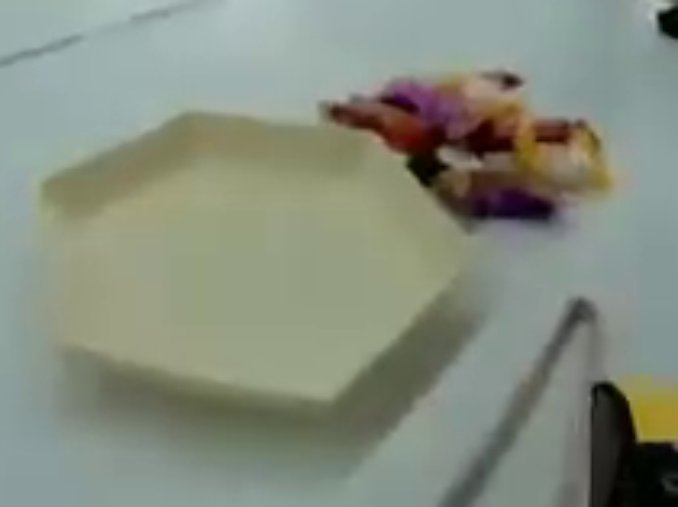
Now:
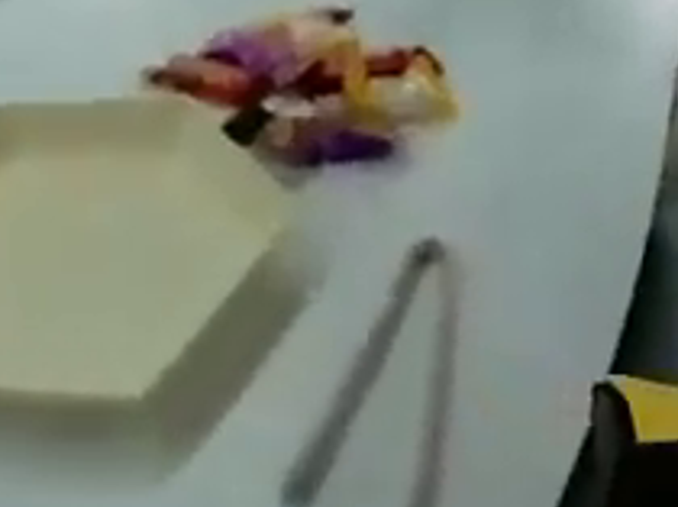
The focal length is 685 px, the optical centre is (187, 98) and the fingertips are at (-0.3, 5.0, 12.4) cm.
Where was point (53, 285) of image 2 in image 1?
[237, 289]
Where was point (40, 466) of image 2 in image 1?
[212, 457]
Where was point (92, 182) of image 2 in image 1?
[275, 199]
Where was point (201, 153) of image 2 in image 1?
[384, 187]
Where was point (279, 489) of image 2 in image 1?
out of view
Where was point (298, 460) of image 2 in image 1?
[453, 484]
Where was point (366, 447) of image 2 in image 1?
[512, 481]
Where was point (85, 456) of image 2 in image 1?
[255, 453]
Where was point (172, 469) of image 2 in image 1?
[338, 477]
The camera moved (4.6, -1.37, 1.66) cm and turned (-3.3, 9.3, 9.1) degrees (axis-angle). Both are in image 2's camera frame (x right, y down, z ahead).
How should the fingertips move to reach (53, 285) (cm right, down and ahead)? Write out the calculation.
In image 1: (237, 289)
Lens distortion: too large to triangulate
Depth by eye ≈ 30.8 cm
Right of the camera ≈ -6.3 cm
Down from the camera ≈ 8.8 cm
Offset = (right, down, depth) - fingertips = (-6.3, 8.8, 30.8) - (-0.3, 5.0, 12.4) = (-6.0, 3.8, 18.4) cm
If I closed now, would that point be between the fingertips? no
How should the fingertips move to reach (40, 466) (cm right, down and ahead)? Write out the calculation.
In image 1: (212, 457)
Lens distortion: too large to triangulate
Depth by eye ≈ 23.2 cm
Right of the camera ≈ -5.7 cm
Down from the camera ≈ 14.2 cm
Offset = (right, down, depth) - fingertips = (-5.7, 14.2, 23.2) - (-0.3, 5.0, 12.4) = (-5.4, 9.2, 10.8) cm
If I closed now, would that point be between the fingertips? no
